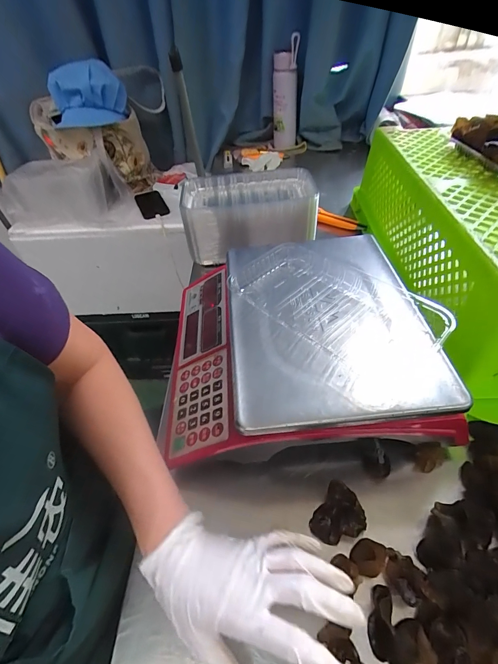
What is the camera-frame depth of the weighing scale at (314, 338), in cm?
41.0
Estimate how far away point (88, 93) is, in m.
0.685
